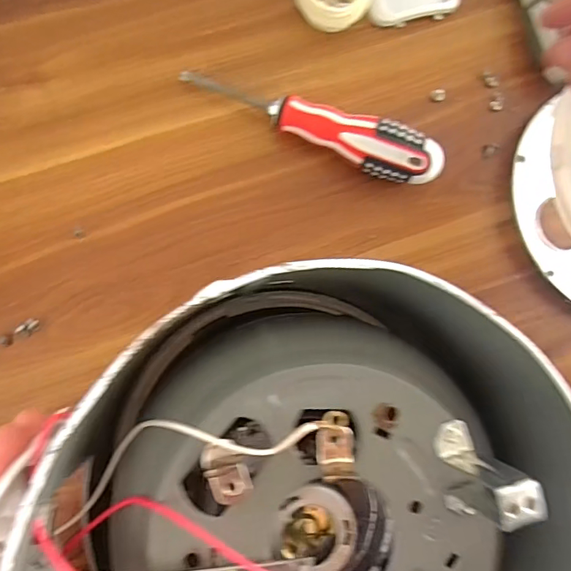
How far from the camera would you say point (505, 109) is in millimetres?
353

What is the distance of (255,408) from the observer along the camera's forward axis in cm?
17.7

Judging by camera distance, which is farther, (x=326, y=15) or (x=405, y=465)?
(x=326, y=15)

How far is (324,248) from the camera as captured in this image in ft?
1.06

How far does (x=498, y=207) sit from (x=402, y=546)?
251mm

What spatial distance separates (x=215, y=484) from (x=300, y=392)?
0.04 metres

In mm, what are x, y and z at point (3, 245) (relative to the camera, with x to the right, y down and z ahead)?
(-184, -26, 301)

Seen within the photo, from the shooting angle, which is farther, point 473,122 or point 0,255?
point 473,122

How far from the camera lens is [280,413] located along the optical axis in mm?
177

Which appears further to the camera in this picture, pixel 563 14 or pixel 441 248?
pixel 441 248

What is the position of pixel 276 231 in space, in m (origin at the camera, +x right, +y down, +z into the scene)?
(-0.007, -0.038, 0.325)

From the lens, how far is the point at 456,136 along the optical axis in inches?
13.71

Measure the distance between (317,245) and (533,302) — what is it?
165 mm

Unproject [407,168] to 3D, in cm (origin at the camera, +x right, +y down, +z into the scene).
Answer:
(8.1, -7.7, 30.6)

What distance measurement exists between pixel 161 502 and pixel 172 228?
0.19 m

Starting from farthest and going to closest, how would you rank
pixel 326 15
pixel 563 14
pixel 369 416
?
pixel 326 15, pixel 563 14, pixel 369 416

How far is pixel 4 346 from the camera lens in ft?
0.96

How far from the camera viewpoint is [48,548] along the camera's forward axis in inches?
6.04

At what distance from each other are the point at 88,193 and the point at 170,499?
224 mm

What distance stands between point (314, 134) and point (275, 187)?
0.04 metres

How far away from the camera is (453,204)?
33.8 cm

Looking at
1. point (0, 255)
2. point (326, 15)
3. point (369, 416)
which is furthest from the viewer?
point (326, 15)

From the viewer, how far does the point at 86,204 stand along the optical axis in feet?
1.03
